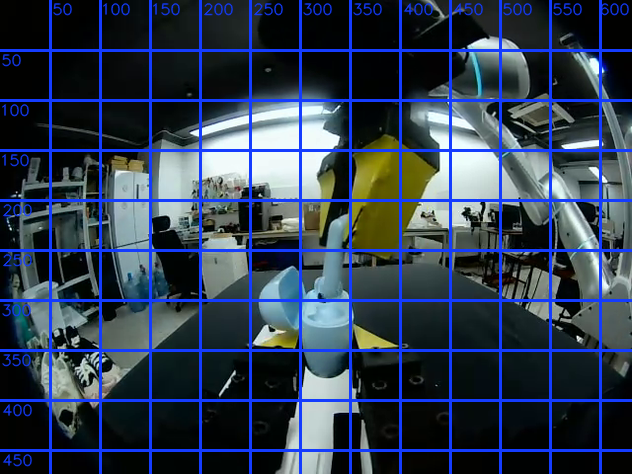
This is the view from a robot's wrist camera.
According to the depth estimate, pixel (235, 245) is 7.1 ft from the camera.
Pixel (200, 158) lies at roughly 9.7 ft from the camera.
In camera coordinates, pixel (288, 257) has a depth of 9.5 ft.
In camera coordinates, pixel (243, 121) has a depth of 8.3 ft.
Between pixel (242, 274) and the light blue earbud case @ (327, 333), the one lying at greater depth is pixel (242, 274).
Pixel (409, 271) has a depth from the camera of 2.1 ft.
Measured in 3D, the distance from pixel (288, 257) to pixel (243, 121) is 7.2 ft.
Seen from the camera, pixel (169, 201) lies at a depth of 9.0 ft.
